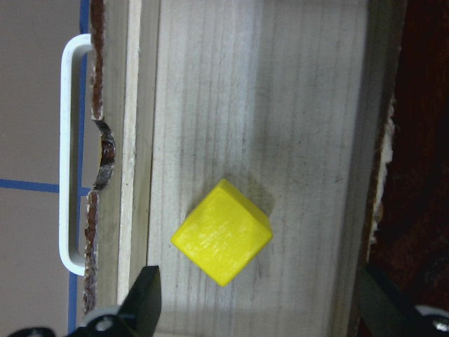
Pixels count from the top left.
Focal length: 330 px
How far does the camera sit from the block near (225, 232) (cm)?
About 20.7 centimeters from the camera.

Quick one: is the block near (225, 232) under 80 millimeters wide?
yes

